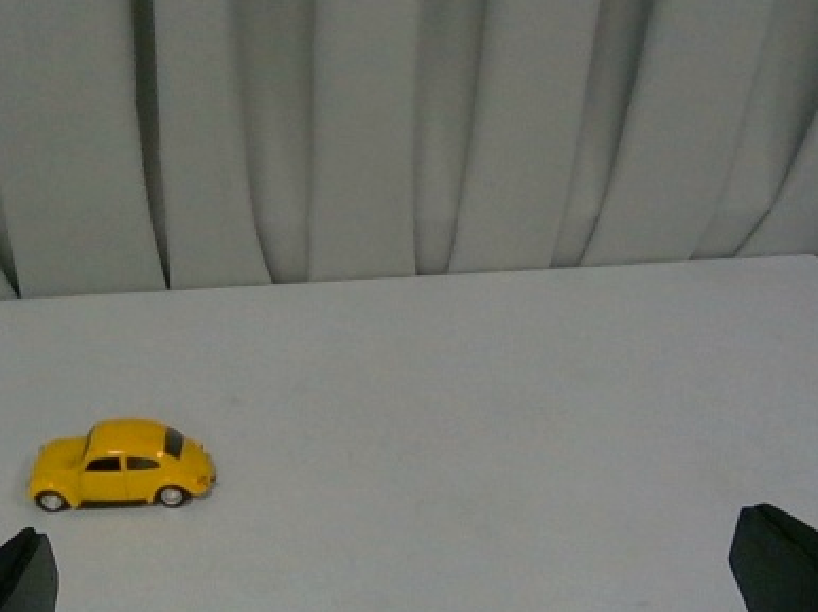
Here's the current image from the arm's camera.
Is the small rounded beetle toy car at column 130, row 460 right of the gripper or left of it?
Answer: left
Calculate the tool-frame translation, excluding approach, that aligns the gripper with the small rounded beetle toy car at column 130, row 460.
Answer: 9.7 centimeters left / 21.9 centimeters down
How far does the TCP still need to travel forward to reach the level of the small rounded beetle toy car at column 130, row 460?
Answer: 29.5 centimeters
